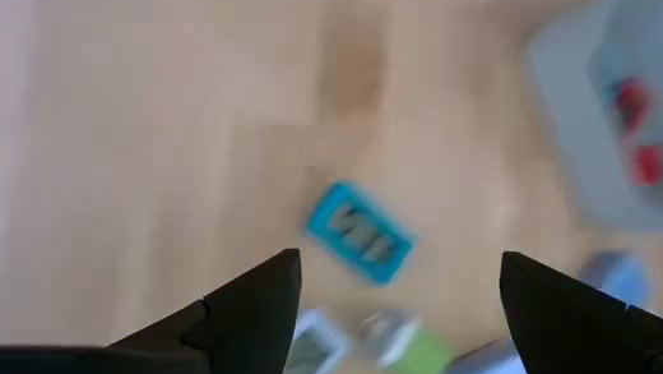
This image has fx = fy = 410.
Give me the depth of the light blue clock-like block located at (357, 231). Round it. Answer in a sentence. The light blue clock-like block located at (357, 231) has a depth from the camera of 26 cm.
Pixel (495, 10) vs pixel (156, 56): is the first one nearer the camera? No
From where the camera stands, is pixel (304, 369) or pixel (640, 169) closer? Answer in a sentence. The nearer to the camera, of pixel (304, 369) and pixel (640, 169), is pixel (304, 369).
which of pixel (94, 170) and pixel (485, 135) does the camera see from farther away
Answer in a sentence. Comparing pixel (485, 135) and pixel (94, 170), the more distant object is pixel (485, 135).
